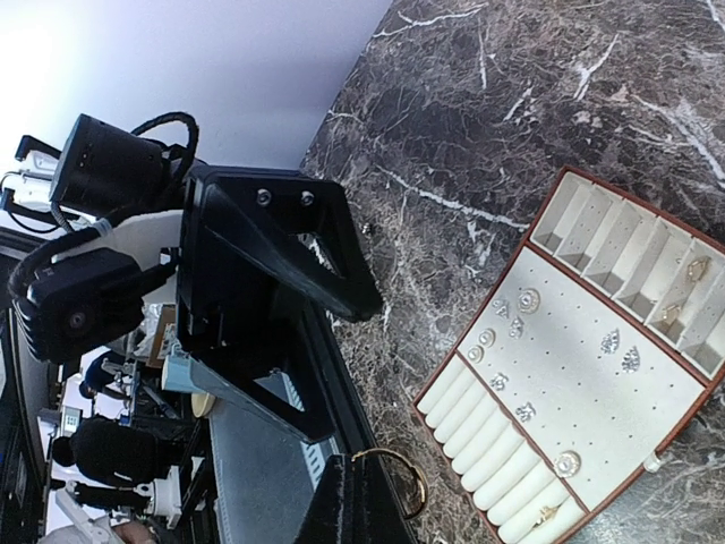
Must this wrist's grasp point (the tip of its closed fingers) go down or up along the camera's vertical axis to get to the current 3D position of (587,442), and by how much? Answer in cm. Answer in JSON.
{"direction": "down", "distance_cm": 3.9}

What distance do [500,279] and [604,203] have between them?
0.286 feet

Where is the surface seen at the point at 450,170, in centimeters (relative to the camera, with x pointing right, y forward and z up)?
(9.4, 35.5, 9.8)

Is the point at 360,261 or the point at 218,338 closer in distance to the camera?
the point at 360,261

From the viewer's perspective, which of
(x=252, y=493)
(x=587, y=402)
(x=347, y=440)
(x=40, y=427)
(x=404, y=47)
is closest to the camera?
(x=587, y=402)

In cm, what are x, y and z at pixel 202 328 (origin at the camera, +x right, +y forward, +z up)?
(-7.1, 17.5, -2.6)

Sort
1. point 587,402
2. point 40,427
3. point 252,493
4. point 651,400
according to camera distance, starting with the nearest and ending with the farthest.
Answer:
point 651,400 → point 587,402 → point 252,493 → point 40,427

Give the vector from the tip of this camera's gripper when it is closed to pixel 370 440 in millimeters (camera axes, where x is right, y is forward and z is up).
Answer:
(19, 260, -110)

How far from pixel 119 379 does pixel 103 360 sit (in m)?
0.24

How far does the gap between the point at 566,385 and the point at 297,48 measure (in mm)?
670

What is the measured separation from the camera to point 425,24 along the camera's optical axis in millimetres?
460

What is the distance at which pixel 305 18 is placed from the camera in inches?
23.18

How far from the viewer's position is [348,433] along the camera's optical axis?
38.6 centimetres

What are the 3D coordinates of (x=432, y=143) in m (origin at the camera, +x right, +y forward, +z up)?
(0.085, 0.388, 0.136)

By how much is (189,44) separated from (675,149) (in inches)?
27.29

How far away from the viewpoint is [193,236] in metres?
0.15

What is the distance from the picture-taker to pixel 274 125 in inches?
27.13

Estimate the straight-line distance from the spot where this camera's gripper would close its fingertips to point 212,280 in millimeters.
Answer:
107

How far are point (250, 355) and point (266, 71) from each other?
0.61 metres

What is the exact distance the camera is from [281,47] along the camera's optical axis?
0.61m

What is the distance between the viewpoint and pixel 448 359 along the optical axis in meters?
0.27

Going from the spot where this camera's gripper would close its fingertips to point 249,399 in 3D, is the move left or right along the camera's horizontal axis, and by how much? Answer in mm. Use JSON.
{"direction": "left", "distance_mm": 45}

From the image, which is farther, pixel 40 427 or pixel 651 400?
pixel 40 427

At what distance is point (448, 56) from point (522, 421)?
1.294 feet

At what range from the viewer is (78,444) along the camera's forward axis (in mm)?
2115

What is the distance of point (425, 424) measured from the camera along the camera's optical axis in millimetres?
273

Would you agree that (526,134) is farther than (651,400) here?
Yes
